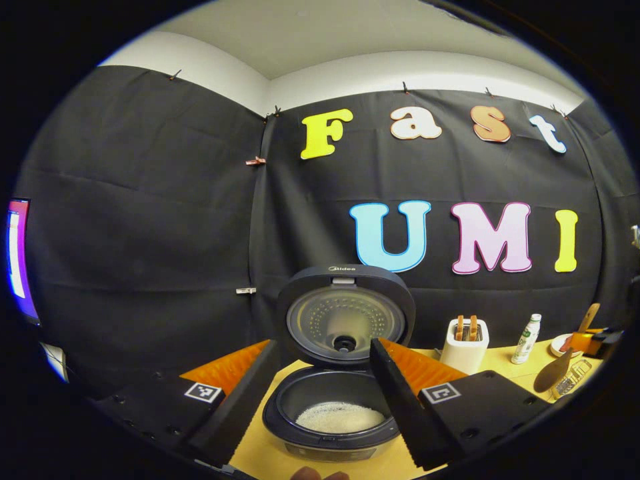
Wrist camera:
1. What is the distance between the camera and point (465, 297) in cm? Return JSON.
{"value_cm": 65.7}
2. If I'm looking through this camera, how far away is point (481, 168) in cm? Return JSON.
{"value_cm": 64.5}
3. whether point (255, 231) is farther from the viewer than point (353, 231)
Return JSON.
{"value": true}
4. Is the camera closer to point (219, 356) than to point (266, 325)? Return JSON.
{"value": true}
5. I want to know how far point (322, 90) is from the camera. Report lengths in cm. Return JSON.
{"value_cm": 103.5}
